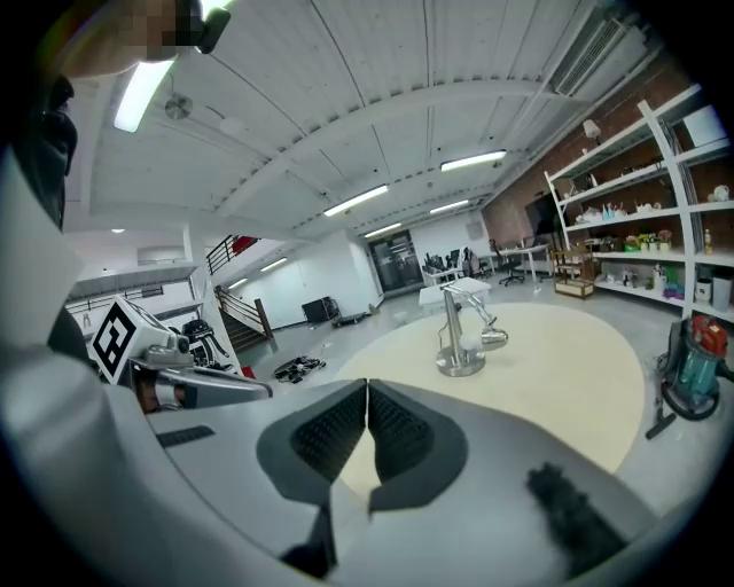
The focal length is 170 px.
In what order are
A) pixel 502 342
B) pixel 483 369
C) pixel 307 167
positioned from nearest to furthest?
pixel 502 342 → pixel 483 369 → pixel 307 167

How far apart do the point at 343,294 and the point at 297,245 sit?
215.7cm

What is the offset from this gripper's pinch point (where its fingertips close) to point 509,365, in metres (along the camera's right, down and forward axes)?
(0.395, 0.139, 0.279)

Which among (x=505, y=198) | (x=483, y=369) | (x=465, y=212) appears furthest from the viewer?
(x=465, y=212)

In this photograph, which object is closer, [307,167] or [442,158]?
[307,167]

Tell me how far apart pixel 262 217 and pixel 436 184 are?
4186mm

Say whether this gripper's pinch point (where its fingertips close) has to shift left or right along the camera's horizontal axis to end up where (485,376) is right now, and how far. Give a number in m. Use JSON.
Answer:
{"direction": "right", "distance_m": 0.316}

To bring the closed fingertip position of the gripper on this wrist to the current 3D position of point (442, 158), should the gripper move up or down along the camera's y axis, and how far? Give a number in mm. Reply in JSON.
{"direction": "up", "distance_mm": 2756}

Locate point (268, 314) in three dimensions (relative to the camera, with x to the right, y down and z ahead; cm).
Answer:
(-375.2, 68.1, 581.2)

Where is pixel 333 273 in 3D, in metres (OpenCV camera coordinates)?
(-1.165, -0.711, 5.261)

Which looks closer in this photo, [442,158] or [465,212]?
[442,158]

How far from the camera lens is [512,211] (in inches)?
154.59

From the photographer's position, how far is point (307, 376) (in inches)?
94.51

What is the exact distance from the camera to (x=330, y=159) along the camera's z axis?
212.2 centimetres

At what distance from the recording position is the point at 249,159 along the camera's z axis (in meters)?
1.534

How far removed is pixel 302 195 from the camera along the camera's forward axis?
2814 millimetres

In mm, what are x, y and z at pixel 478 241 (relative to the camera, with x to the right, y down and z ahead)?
(3587, -1827, 5039)

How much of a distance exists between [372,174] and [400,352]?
3.307 m

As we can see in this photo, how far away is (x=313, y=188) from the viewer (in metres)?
2.721

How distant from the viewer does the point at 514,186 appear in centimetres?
340.2

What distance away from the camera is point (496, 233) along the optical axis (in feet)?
16.995

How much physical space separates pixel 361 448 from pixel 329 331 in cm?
474.3

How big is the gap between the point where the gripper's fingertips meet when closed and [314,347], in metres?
3.954

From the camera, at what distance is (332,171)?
2.394m

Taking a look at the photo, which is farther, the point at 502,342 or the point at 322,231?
the point at 322,231

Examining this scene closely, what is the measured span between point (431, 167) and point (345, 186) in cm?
186.2

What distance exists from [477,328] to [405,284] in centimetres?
496.9
